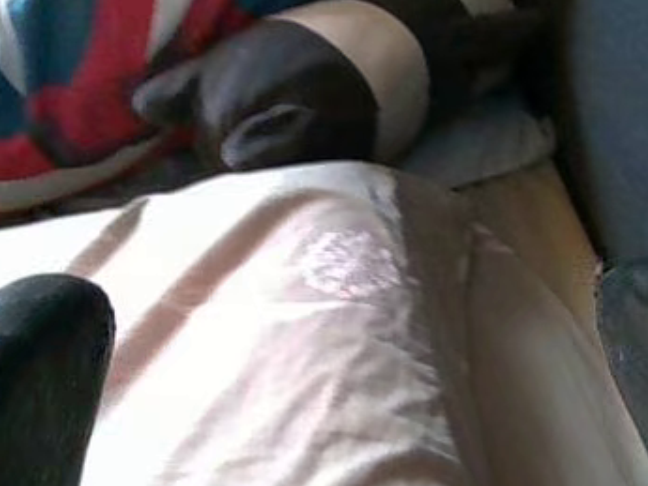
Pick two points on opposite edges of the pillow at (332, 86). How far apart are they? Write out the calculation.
True size ≈ 32.0 cm
Edge pixels: (153, 123), (519, 49)
Size in the image = sqrt((519 - 153)^2 + (123 - 49)^2) = 373 px
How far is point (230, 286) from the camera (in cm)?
44.0
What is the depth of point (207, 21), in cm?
59.0
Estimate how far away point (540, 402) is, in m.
0.504
